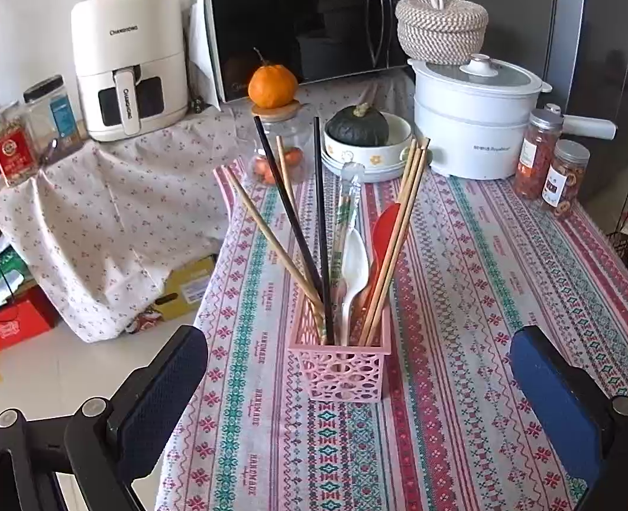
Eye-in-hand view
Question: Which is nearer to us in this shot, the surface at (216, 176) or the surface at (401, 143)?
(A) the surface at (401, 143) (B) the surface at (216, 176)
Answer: A

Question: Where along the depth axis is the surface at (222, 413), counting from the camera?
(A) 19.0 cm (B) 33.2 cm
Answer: B

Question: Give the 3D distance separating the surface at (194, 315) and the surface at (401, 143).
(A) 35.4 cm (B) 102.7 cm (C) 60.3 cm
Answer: C

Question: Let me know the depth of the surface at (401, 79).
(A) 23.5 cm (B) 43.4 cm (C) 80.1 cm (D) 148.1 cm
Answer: C

